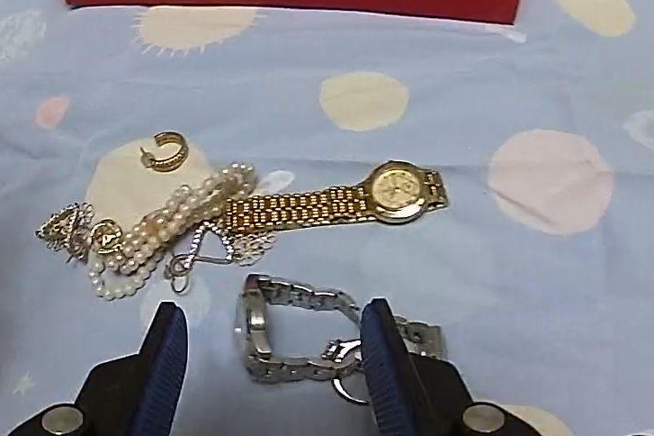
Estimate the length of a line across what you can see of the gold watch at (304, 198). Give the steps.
Real span ≈ 7.7 cm
Edges: (226, 205), (444, 188)
Apparent span = √((444 − 226)² + (205 − 188)²) = 219 px
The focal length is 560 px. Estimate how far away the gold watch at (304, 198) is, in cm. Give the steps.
Distance = focal length × real span ÷ apparent span = 560 × 7.7 ÷ 219 = 19.7 cm
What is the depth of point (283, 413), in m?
0.152
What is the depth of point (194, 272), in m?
0.184
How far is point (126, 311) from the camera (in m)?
0.180
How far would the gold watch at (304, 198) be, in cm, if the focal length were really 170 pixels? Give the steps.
Distance = focal length × real span ÷ apparent span = 170 × 7.7 ÷ 219 = 6.0 cm
